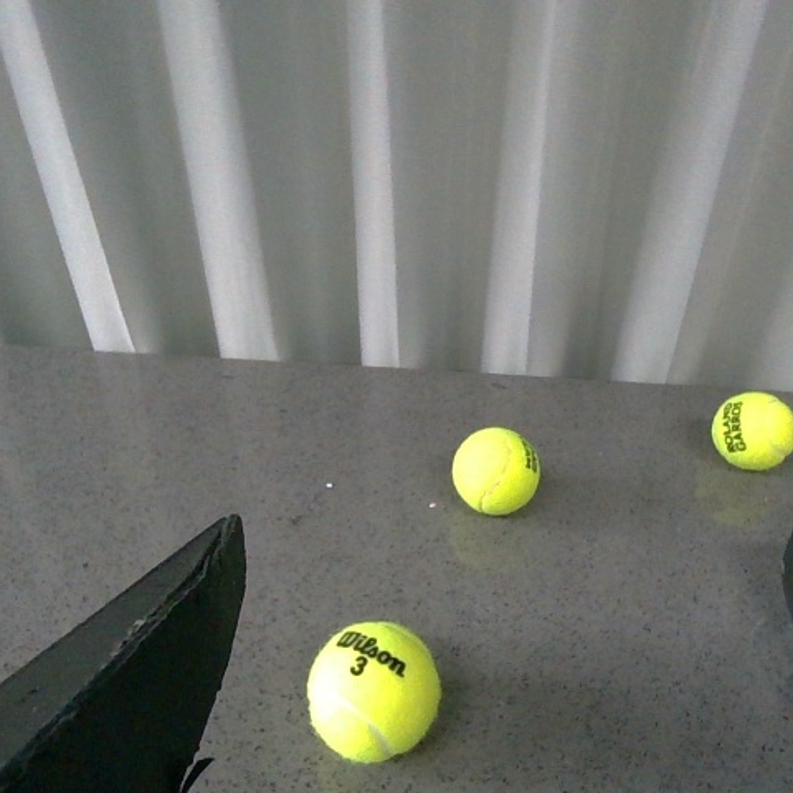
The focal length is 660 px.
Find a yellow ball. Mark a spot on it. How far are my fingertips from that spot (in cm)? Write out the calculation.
Where the fingertips would meet: pixel (506, 545), depth ≈ 10.2 cm
Yellow ball: pixel (374, 689), depth ≈ 32.2 cm
Forward = object depth - fingertip depth = 32.2 - 10.2 = 22.0 cm
Right of the fingertips ≈ -4.5 cm
Down from the fingertips ≈ 11.8 cm
Total distance = √(forward² + right² + down²) = √(22.0² + (-4.5)² + 11.8²) = 25.4 cm
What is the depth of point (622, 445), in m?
0.620
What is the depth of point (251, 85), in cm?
57.9
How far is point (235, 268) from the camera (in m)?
0.669
